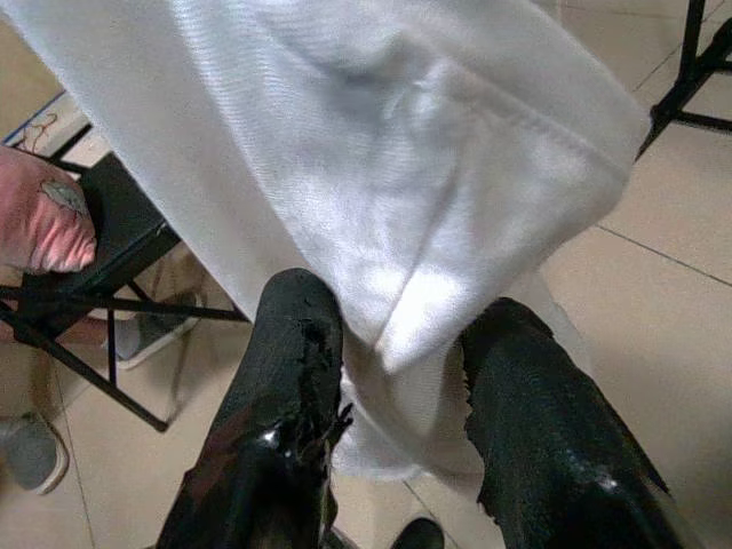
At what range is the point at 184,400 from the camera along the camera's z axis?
39.75 inches

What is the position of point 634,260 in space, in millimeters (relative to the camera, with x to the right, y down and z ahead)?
(449, -16, 772)

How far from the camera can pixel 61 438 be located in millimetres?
1127

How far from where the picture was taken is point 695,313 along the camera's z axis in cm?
69.8

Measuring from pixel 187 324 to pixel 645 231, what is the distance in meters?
0.993

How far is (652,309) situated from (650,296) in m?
0.022

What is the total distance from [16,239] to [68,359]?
22.4 cm

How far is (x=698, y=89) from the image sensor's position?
2.850ft

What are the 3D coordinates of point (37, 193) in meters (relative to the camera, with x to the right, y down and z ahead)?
(-0.512, -0.118, 0.710)

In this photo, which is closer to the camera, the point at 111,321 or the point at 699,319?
the point at 699,319

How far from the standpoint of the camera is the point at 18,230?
2.251 feet

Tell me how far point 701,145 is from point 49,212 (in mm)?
1109

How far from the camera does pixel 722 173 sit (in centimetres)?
78.9

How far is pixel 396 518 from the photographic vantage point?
74.4cm

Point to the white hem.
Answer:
(379,172)

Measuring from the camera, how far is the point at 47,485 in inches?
40.88
